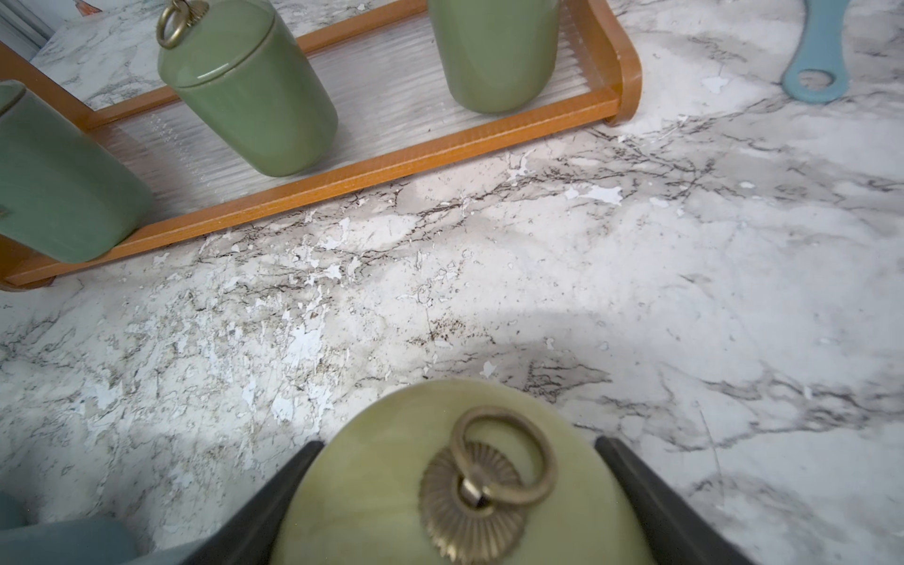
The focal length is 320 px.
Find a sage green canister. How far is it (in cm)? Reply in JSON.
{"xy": [233, 63], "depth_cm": 16.5}
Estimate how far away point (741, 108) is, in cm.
19.5
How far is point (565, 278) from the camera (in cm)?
17.8
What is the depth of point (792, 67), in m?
0.197
